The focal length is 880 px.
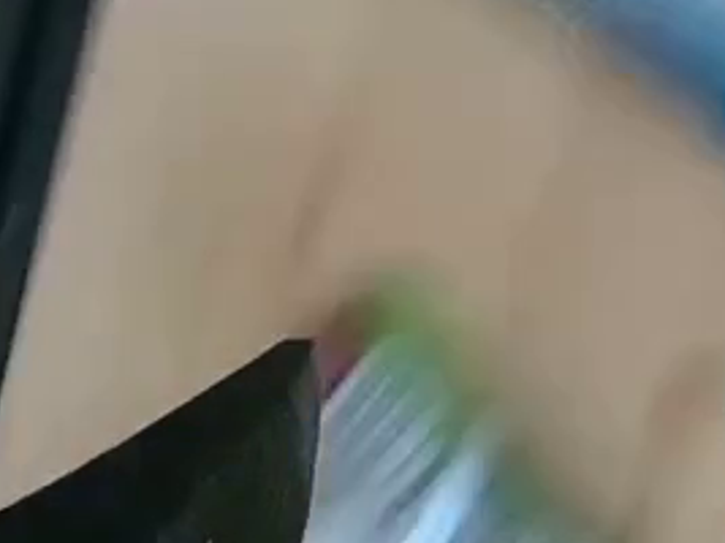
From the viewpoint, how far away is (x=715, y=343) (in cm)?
20.3

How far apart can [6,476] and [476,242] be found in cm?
11.3

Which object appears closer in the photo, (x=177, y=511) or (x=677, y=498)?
(x=177, y=511)

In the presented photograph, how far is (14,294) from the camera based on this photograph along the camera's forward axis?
19.1 centimetres

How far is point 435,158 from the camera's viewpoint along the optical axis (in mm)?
190

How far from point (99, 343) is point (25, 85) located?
55 millimetres

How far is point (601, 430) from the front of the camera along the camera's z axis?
20.6 centimetres

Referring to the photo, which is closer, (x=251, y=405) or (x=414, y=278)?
(x=251, y=405)

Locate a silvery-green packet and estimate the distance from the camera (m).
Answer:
[462, 538], 0.209 m

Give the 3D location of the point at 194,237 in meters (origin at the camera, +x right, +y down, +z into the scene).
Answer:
(-0.035, -0.007, 0.191)

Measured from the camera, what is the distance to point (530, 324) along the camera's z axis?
199mm

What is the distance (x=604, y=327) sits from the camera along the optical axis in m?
0.200

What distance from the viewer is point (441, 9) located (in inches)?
7.26

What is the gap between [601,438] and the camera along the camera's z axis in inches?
8.12

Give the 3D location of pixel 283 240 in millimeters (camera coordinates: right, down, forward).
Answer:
(-16, -7, 192)

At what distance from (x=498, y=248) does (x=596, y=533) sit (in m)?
0.075

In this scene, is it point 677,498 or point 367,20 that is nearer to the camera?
point 367,20

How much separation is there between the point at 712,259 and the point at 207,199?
11.5cm
